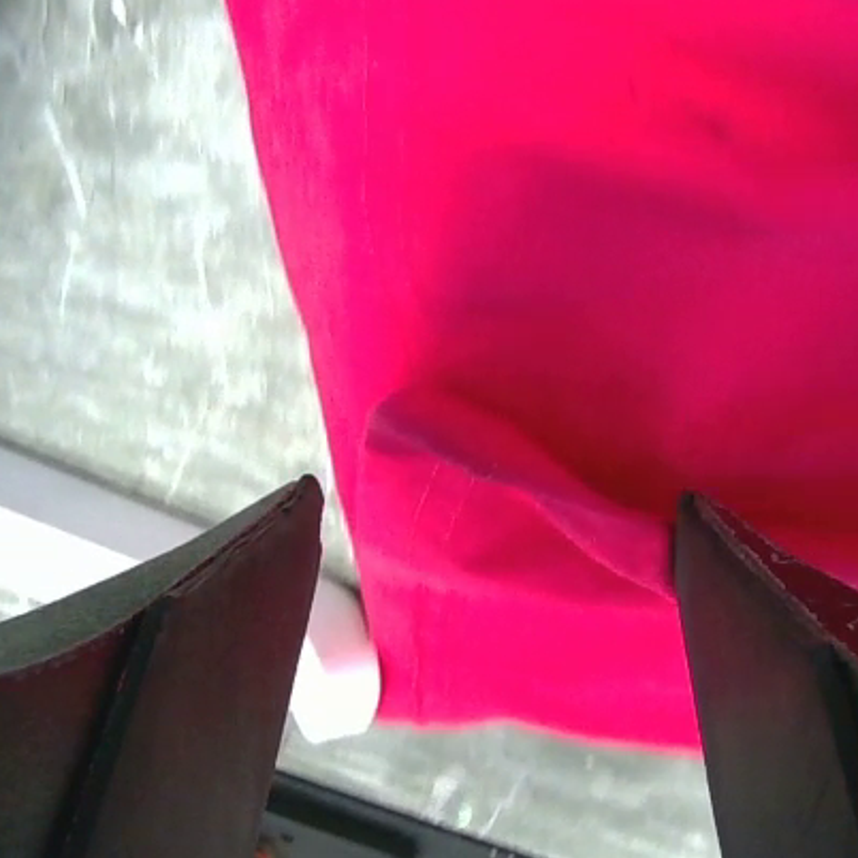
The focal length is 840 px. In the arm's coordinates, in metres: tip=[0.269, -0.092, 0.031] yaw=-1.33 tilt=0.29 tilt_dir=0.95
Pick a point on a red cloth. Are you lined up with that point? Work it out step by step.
Red cloth: at (647, 220)
Spot straight below the gripper: (505, 475)
Error right in the image ~ 0.021 m
Error up in the image ~ 0.048 m
Image right, in the arm's axes = (cos(yaw), sin(yaw)) = (cos(-1.33), sin(-1.33)) = (0.238, -0.971)
Image up, in the arm's axes = (-sin(yaw), cos(yaw)) = (0.971, 0.238)
Move = error right * image right + error up * image up = 0.021 * (0.238, -0.971) + 0.048 * (0.971, 0.238) = (0.052, -0.009) m
New position = tip + move = (0.269, -0.092) + (0.052, -0.009) = (0.321, -0.101) m
Length of the move = sqrt(0.052**2 + (-0.009)**2) = 0.053 m
Lined up (within 0.02 m)? 0.053 >= 0.02, so no
